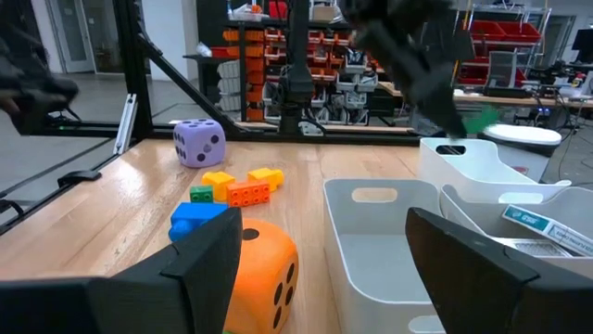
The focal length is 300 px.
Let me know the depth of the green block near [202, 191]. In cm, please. 42.0 centimetres.
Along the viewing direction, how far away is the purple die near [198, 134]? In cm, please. 54.8 centimetres.
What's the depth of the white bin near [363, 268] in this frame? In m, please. 0.334 metres.
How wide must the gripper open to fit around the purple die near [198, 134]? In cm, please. 9.3 centimetres.
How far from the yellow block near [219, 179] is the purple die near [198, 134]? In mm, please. 142 millimetres.
